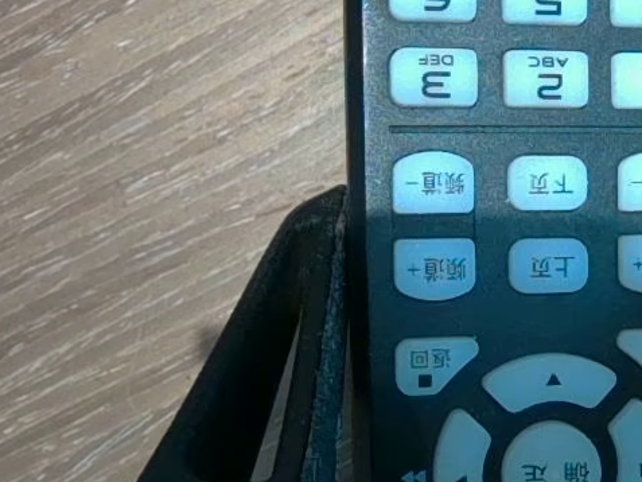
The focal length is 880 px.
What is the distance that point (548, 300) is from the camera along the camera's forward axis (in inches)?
5.00

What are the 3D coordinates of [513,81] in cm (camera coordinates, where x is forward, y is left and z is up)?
(12.5, -2.8, 2.3)

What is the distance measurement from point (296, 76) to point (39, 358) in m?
0.062

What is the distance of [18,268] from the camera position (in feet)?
0.497

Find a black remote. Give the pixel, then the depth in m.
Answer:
(544,2), 0.123 m

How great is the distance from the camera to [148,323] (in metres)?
0.148

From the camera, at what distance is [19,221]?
15.2 cm

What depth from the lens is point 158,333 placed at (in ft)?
0.483

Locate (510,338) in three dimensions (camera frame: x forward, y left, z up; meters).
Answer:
(0.127, -0.028, -0.015)

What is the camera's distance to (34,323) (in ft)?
0.494

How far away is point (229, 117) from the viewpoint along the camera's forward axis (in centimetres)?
14.7

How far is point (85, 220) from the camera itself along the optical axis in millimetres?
151

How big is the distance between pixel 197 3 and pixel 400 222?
5.1 cm

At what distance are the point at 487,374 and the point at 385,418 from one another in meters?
0.016

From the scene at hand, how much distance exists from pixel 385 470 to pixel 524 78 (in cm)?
6.0
